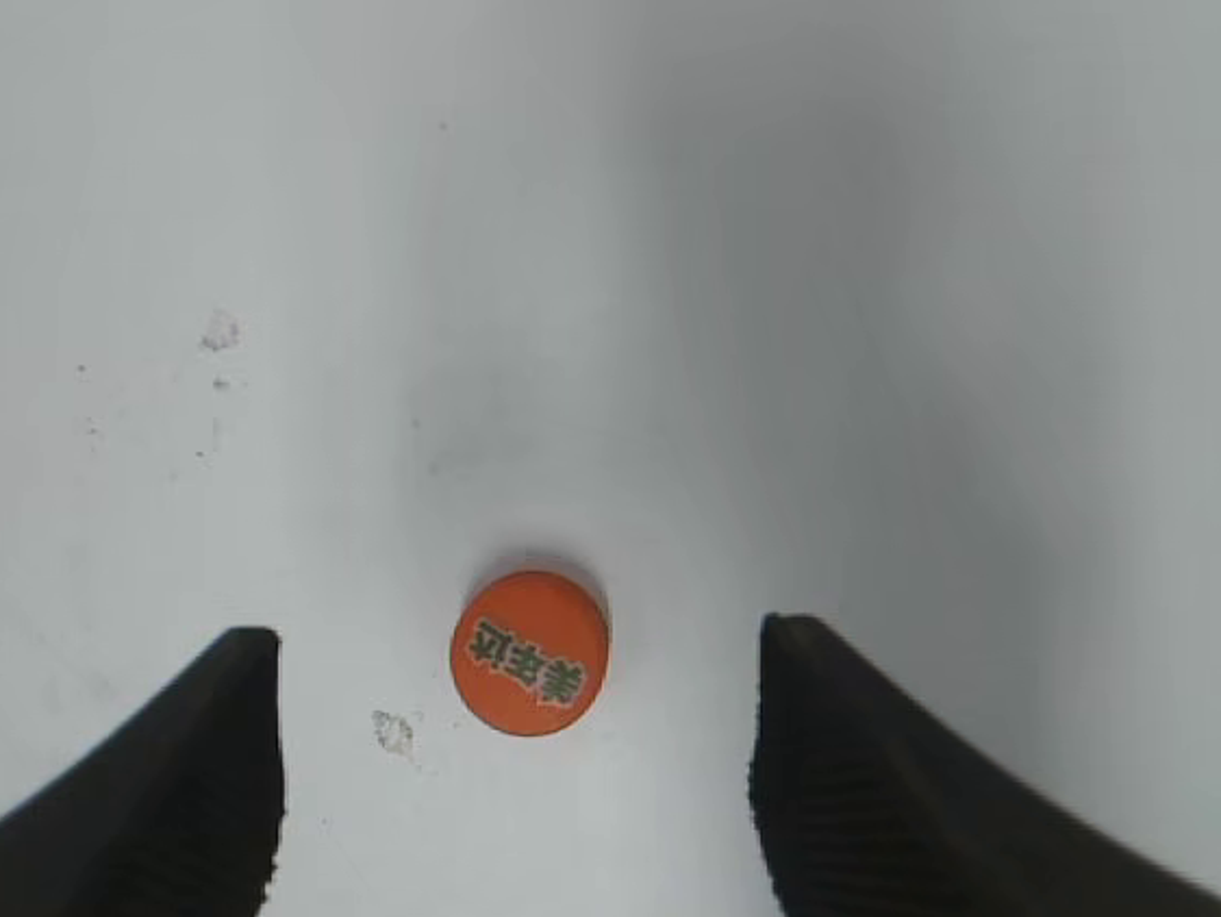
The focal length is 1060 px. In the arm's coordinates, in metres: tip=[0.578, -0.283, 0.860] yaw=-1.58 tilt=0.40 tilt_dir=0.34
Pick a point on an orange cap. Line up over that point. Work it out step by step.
Orange cap: pixel (529, 657)
Going straight down, the gripper lands at: (566, 605)
Offset right in the image ≈ -0.007 m
Offset up in the image ≈ -0.008 m
Image right, in the arm's axes = (cos(yaw), sin(yaw)) = (cos(-1.58), sin(-1.58)) = (-0.009, -1.000)
Image up, in the arm's axes = (-sin(yaw), cos(yaw)) = (1.000, -0.009)
Move = offset right × image right + offset up × image up = -0.007 × (-0.009, -1.000) + (-0.008) × (1.000, -0.009) = (-0.008, 0.007) m
Target = tip + move = (0.578, -0.283) + (-0.008, 0.007) = (0.570, -0.276) m
Length of the move = √((-0.008)² + 0.007²) = 0.011 m
Already lined up (within 0.02 m)? 0.011 < 0.02, so yes
